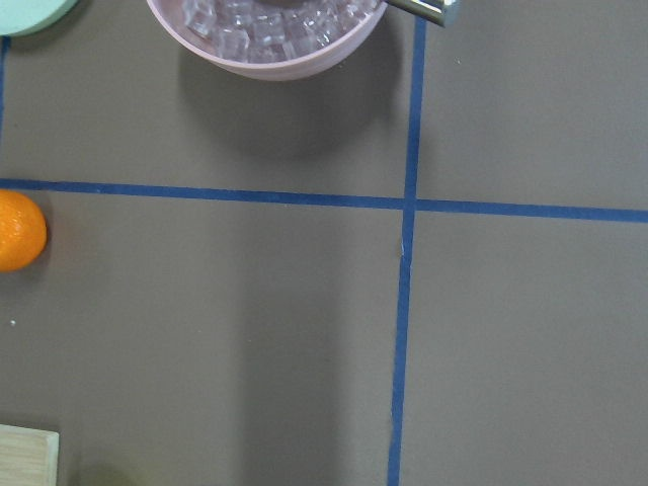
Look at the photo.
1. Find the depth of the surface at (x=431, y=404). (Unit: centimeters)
39.6 cm
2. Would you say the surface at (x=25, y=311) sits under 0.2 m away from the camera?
nope
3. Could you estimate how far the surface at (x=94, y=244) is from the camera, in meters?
0.441 m
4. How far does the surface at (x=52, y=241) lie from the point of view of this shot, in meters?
0.446 m
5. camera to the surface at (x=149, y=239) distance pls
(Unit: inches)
17.1 in
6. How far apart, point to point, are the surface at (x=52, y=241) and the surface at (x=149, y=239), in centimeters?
9.8 cm
